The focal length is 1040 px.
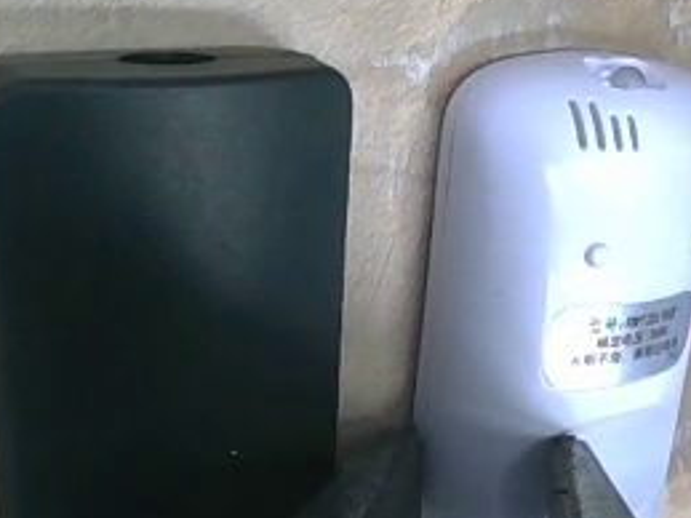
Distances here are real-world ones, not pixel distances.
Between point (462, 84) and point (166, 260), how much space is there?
0.153ft

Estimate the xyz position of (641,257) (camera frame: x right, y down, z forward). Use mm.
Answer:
(39, 0, 134)

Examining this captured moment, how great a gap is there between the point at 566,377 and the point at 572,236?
0.02 meters

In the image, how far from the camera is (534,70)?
0.430 ft

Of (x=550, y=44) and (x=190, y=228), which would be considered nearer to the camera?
(x=190, y=228)

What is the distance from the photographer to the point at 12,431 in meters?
0.11

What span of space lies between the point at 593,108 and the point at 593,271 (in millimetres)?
21

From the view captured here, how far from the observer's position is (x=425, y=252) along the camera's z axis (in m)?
0.14

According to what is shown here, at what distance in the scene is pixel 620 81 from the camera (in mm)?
132

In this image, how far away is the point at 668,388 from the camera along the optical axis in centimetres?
14.9

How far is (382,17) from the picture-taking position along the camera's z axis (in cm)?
12.6

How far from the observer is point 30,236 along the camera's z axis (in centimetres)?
10.1

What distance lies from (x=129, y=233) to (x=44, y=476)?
2.7 centimetres

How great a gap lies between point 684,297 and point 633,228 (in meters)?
0.02

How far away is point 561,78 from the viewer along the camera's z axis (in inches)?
5.10

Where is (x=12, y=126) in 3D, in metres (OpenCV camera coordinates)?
(-0.028, -0.011, 0.097)

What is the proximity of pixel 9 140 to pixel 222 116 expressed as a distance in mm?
19

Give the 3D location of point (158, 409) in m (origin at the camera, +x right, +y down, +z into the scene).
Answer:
(-0.019, 0.016, 0.114)

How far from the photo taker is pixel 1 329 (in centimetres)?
10.4

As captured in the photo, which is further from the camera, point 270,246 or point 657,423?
point 657,423

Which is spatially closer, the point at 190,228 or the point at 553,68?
the point at 190,228
